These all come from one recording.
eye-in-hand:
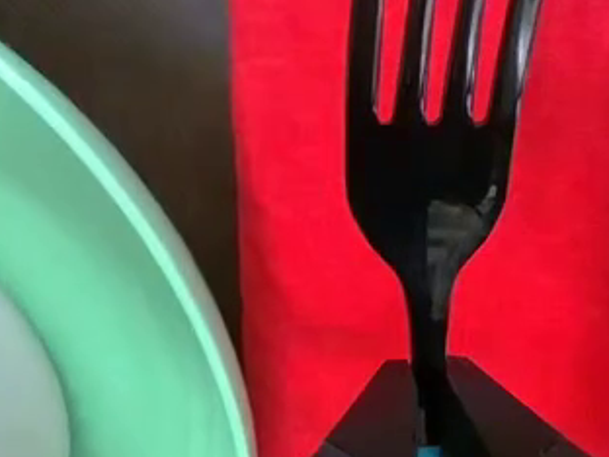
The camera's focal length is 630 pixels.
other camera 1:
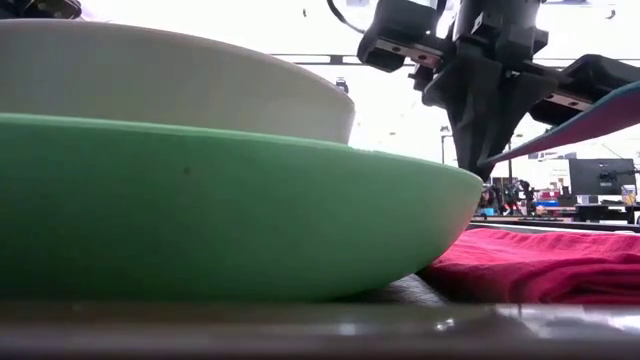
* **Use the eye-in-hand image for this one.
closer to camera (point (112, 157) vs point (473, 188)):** point (473, 188)
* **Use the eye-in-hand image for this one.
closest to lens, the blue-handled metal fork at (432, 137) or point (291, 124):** blue-handled metal fork at (432, 137)
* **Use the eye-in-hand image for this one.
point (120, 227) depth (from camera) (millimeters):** 175
